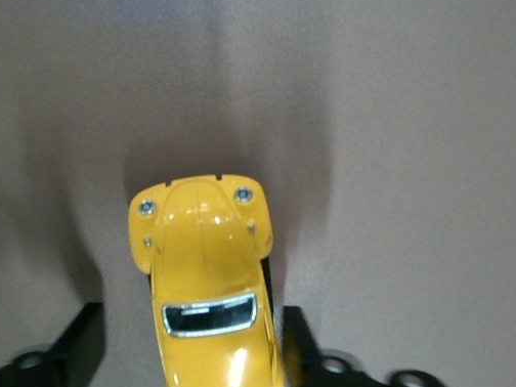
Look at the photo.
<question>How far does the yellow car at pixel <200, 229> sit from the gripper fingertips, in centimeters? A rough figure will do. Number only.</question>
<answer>6</answer>
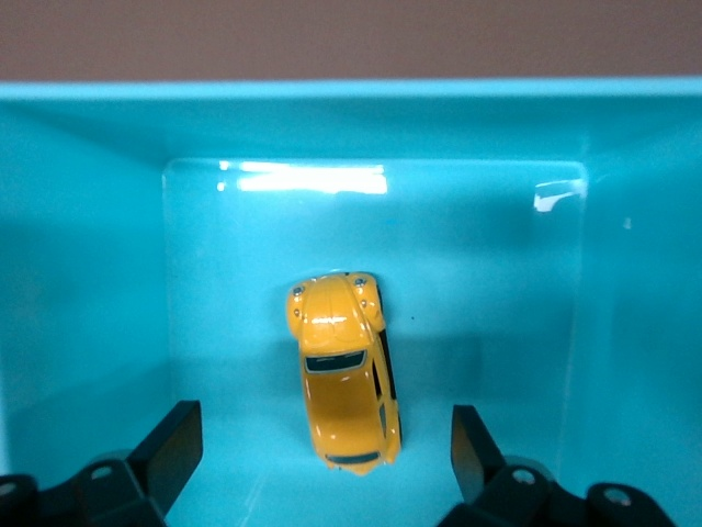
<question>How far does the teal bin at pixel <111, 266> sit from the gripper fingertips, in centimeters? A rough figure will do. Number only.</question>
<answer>12</answer>
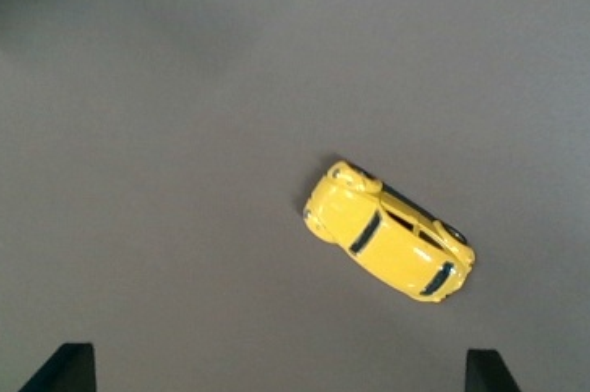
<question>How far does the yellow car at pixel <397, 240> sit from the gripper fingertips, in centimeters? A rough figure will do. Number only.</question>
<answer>21</answer>
